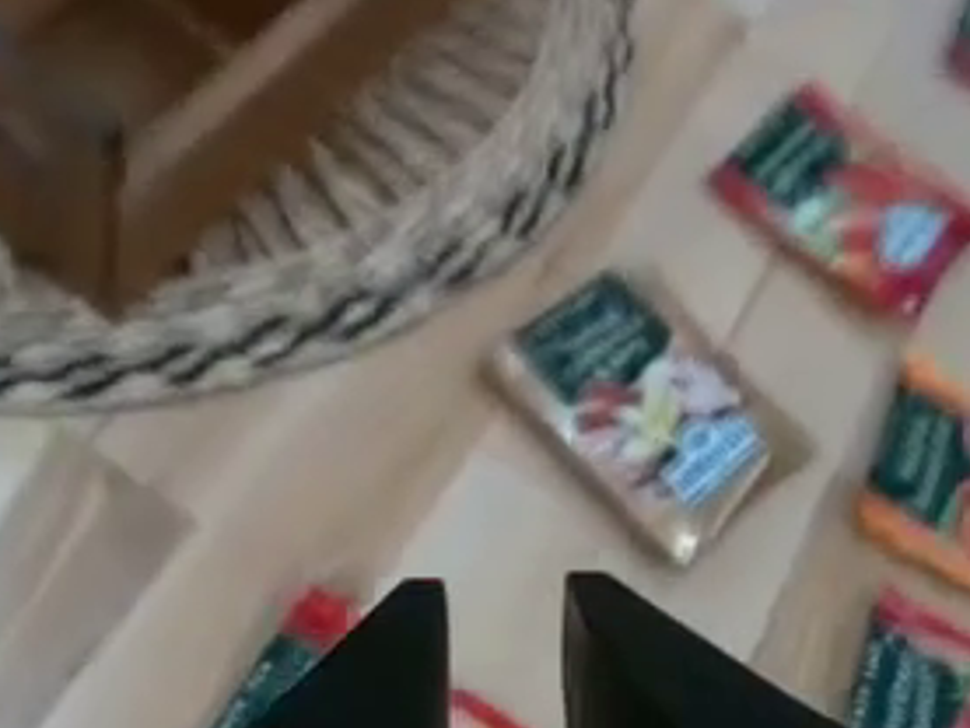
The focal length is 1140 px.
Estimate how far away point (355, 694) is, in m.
0.08
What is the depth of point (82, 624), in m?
0.25
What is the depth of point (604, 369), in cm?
30.6
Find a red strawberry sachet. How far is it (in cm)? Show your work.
Pixel: (817, 183)
Endpoints: (753, 133), (944, 276)
Apparent size = √((944 − 753)² + (276 − 133)²) = 239 px
Physical size ≈ 7.4 cm
Depth = focal length × physical size / apparent size = 1140 × 7.4 / 239 = 35.3 cm
